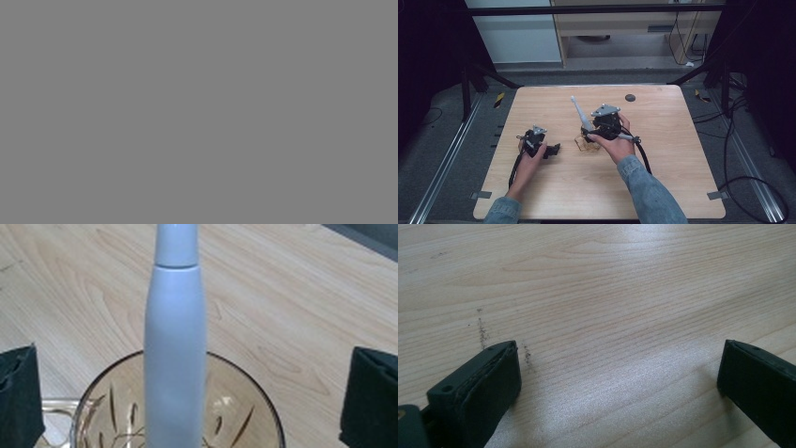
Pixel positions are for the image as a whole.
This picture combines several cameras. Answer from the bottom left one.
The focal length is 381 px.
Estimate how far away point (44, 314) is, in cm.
30.1
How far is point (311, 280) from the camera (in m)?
0.35
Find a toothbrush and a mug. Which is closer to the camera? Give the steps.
Toothbrush: pixel (172, 349), depth ≈ 13.4 cm
Mug: pixel (248, 434), depth ≈ 16.5 cm
Compare the depths: 13.4 < 16.5
Closer to the camera: toothbrush
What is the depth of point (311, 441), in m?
0.25
